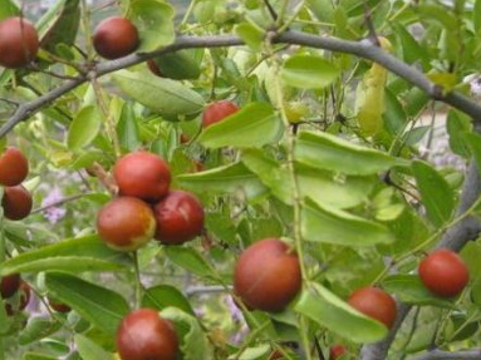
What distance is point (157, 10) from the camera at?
41.6 cm
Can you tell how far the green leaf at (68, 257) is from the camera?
37.4 cm
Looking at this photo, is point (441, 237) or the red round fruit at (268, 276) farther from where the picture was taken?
point (441, 237)
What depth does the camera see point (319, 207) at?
36.4 cm
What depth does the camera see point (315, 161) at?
37.4 cm
